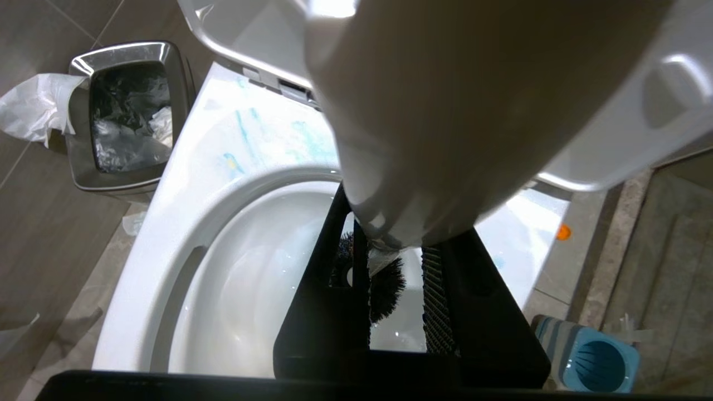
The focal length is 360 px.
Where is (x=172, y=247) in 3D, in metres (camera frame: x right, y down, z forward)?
(-0.190, 0.049, 0.370)

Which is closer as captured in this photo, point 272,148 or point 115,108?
point 272,148

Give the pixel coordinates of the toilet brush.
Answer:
(445, 111)

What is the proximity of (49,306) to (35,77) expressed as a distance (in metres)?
0.467

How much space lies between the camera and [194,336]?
431mm

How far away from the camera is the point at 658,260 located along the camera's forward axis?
74.8cm

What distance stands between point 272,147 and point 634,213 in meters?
0.758

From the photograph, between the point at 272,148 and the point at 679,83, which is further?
the point at 272,148

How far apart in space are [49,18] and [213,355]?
52.3 cm

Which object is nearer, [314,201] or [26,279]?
[314,201]

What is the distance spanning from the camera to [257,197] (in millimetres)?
436

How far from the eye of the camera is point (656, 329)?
0.722 m

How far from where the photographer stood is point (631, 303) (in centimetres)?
70.6

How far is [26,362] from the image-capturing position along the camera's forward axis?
28.12 inches

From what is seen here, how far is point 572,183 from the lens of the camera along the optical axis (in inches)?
12.97

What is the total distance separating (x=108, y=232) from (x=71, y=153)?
0.330 m

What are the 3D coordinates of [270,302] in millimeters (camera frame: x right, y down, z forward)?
(-122, 145, 508)

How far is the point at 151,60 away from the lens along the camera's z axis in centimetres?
55.3
